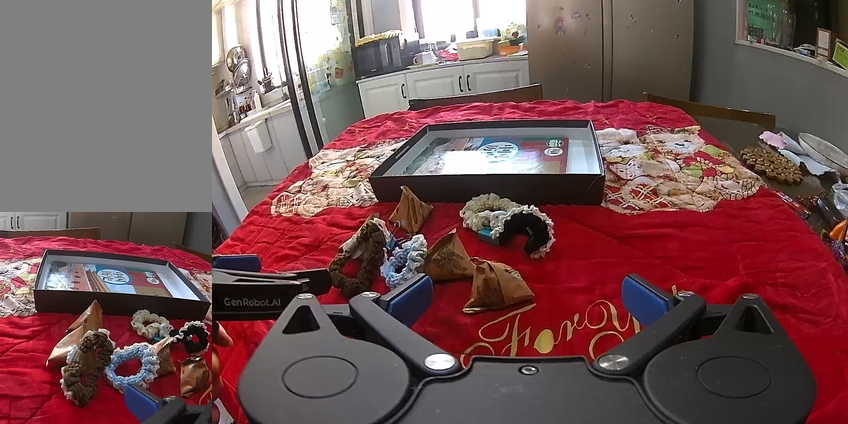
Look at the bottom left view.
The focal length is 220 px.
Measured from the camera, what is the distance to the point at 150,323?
1.160ft

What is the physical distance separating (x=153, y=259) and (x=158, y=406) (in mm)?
489

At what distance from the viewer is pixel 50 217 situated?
1.681 m

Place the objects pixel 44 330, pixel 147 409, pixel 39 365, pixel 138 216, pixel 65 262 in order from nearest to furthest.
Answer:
pixel 147 409, pixel 39 365, pixel 44 330, pixel 65 262, pixel 138 216

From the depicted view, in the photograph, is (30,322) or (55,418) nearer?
(55,418)

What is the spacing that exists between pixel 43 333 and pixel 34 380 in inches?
3.44

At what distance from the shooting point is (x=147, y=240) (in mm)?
1576

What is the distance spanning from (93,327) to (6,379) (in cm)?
13.2

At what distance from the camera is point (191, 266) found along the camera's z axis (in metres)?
0.668

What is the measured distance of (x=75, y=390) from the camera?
0.192 metres

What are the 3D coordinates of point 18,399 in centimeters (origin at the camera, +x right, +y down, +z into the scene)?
(-8.7, 8.4, 19.7)

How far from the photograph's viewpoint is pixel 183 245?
169.3 cm

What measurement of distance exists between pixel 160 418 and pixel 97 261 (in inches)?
18.68

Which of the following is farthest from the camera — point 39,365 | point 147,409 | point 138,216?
point 138,216

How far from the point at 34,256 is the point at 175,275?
36.9cm

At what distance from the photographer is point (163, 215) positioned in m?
1.490

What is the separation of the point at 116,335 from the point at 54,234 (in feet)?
2.360

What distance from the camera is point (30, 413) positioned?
7.38 inches

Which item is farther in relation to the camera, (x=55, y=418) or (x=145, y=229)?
(x=145, y=229)

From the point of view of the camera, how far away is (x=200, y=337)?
11.58 inches

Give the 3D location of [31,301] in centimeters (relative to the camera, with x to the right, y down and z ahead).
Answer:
(-12.7, -3.0, 35.8)

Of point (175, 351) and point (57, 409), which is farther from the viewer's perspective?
point (175, 351)

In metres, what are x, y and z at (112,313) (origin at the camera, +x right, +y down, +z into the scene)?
(0.011, -0.007, 0.355)
